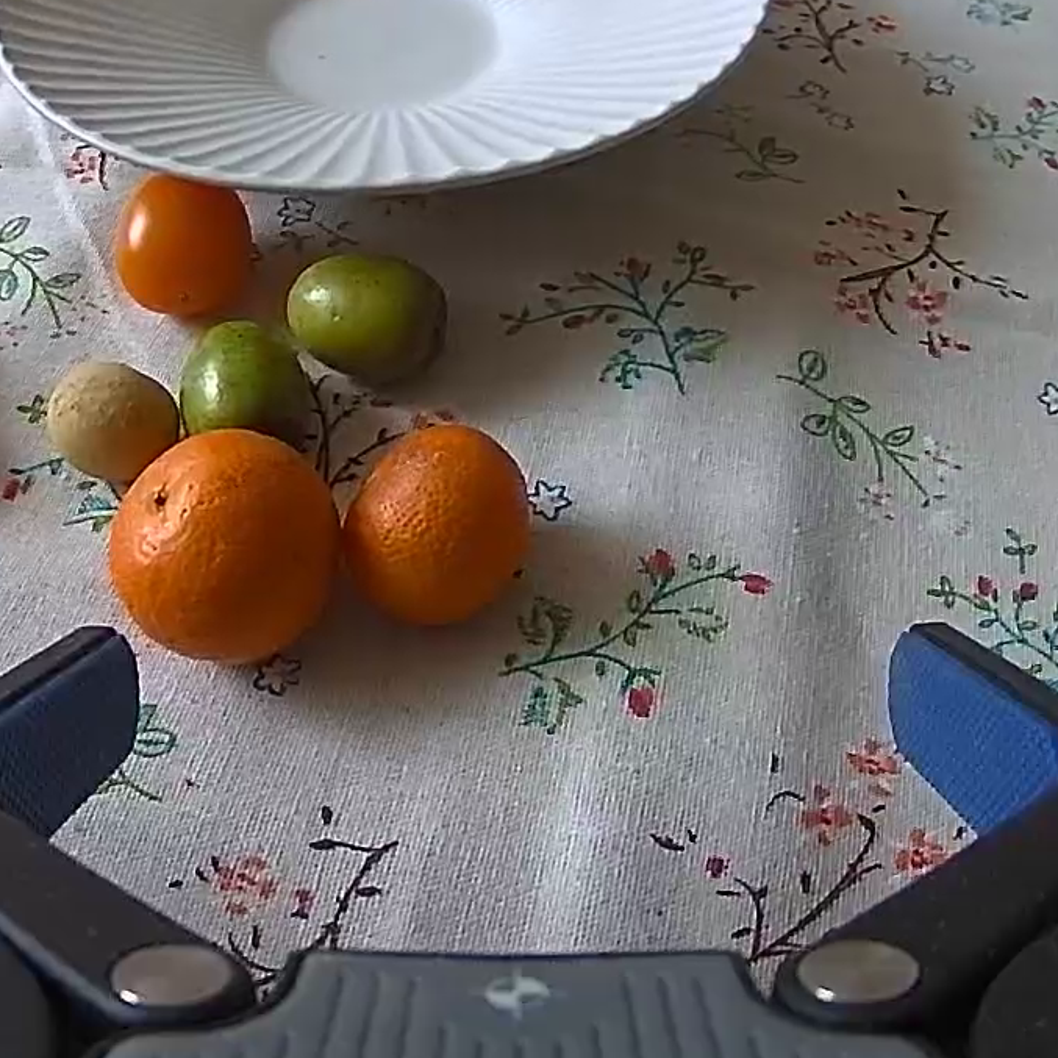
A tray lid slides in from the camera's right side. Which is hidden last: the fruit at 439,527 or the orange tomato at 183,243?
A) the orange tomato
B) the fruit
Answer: A) the orange tomato
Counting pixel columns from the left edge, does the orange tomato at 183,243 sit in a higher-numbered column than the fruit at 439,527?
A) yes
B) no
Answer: B) no
